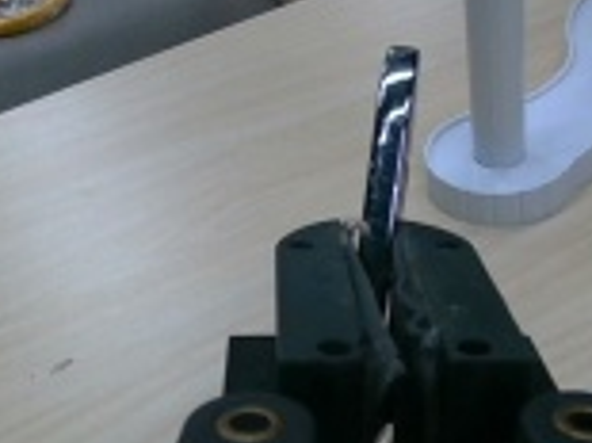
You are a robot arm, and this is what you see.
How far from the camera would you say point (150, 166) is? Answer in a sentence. The distance between the lens and point (150, 166) is 38.6 centimetres.
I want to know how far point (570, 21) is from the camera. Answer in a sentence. The camera is separated from point (570, 21) by 39.5 centimetres.
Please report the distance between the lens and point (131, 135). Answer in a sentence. The distance from the camera to point (131, 135) is 40.9 centimetres.
